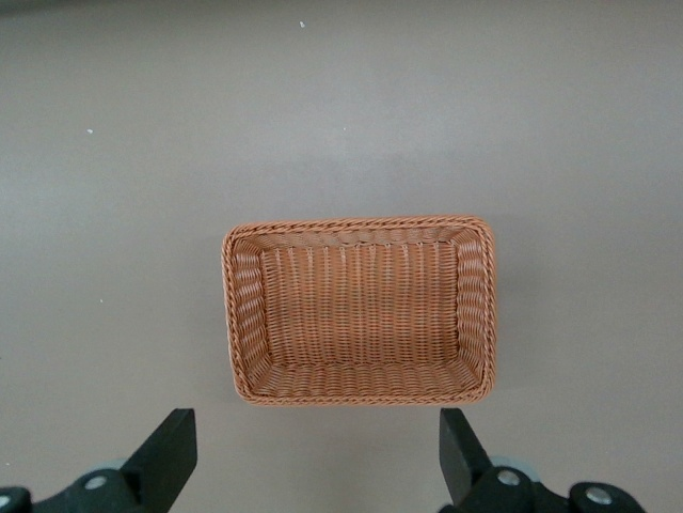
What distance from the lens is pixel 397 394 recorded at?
0.538 metres

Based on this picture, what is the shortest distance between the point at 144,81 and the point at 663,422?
0.868 m

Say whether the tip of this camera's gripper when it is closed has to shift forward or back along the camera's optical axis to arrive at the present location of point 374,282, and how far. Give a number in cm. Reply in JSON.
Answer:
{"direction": "forward", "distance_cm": 41.4}

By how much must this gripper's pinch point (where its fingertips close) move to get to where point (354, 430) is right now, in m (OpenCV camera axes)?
(0.025, 0.187, 0.445)

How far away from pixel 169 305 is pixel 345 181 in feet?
1.026

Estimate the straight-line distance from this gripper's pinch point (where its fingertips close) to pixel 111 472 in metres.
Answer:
0.076

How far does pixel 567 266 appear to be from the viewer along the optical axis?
562 millimetres

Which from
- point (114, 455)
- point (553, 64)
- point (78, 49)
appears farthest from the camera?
point (114, 455)

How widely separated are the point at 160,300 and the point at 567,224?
58.2cm

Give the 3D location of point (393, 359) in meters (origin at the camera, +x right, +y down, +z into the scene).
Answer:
(0.069, 0.141, 0.592)

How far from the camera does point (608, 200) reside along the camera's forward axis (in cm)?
54.9

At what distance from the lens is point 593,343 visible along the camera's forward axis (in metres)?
0.572

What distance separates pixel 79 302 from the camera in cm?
61.2

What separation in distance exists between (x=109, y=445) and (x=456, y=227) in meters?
0.614

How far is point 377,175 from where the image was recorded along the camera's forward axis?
0.564 m

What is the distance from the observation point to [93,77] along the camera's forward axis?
0.570 m

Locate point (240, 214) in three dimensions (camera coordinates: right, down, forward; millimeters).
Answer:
(-146, -66, 581)

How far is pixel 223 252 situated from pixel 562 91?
1.596 feet

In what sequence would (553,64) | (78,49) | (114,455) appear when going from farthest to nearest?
(114,455) → (78,49) → (553,64)

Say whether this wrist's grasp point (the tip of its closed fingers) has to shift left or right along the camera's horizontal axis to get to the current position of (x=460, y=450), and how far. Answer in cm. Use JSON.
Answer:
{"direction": "right", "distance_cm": 4.4}

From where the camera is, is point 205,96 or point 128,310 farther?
point 128,310

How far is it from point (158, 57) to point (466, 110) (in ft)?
1.394

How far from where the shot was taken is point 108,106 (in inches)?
22.60

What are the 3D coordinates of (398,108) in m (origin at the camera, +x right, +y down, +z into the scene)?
(0.072, -0.204, 0.551)

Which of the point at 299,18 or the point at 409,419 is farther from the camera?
the point at 409,419

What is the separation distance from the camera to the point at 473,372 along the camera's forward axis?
0.549 metres

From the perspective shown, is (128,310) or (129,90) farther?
(128,310)
